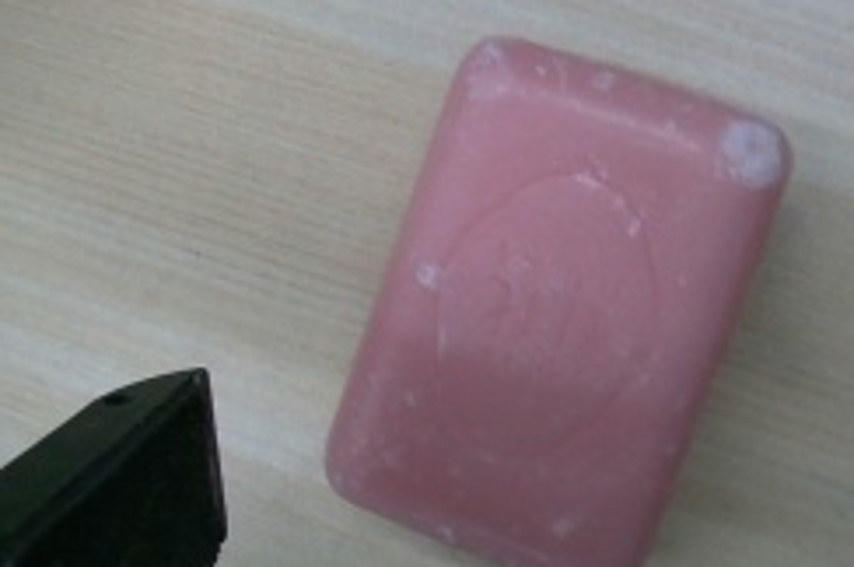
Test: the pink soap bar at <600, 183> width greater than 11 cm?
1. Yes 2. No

2

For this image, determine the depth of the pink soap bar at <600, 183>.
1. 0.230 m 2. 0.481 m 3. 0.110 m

3

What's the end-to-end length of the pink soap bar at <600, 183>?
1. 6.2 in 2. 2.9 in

2

